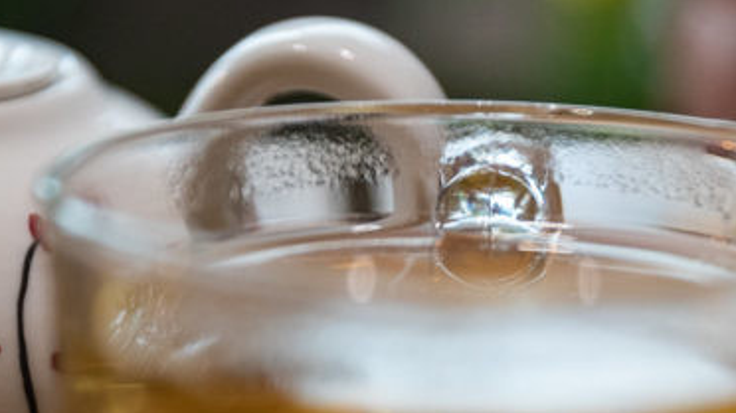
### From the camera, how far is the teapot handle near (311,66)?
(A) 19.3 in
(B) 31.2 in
A

